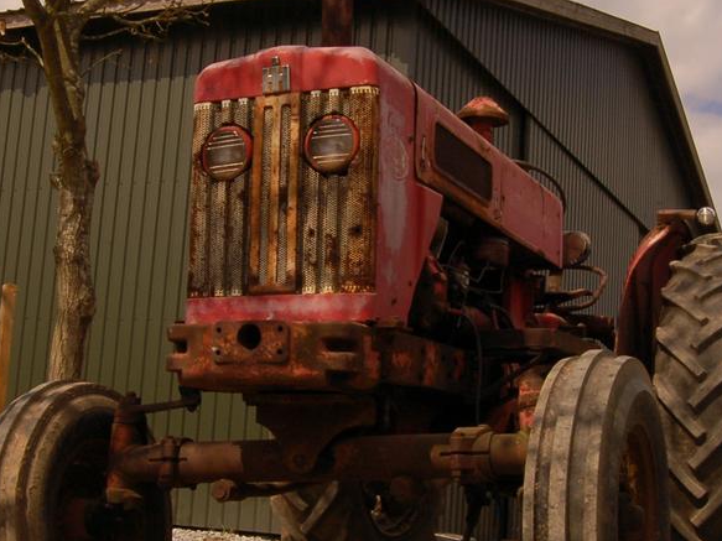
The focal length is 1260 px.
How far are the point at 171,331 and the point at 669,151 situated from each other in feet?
57.9

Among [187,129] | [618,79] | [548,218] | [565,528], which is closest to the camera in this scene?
[565,528]

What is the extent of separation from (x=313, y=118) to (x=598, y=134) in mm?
11974

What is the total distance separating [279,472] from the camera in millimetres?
4814

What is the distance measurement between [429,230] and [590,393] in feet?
3.29

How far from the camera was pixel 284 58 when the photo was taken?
480cm

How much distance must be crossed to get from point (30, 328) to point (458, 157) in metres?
7.91

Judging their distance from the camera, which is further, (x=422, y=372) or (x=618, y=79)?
(x=618, y=79)

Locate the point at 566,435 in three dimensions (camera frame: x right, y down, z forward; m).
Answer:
(0.68, 0.55, 4.20)

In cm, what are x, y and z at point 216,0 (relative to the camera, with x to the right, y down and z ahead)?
(-129, -241, 1121)

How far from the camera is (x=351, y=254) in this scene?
4.58 meters

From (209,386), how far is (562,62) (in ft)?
35.8

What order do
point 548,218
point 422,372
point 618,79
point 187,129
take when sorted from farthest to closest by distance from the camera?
1. point 618,79
2. point 187,129
3. point 548,218
4. point 422,372

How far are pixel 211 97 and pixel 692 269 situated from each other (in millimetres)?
2622

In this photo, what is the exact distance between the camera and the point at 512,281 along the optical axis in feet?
20.7

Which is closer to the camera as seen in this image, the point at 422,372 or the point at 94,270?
the point at 422,372

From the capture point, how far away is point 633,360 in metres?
4.66

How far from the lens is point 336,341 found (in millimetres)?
4418

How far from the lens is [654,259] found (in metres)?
6.67

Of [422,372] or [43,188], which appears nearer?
[422,372]

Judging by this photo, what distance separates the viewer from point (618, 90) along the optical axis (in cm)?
1708

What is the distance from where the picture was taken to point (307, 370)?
173 inches

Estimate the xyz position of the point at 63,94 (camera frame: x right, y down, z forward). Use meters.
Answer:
(-1.72, -1.02, 7.27)
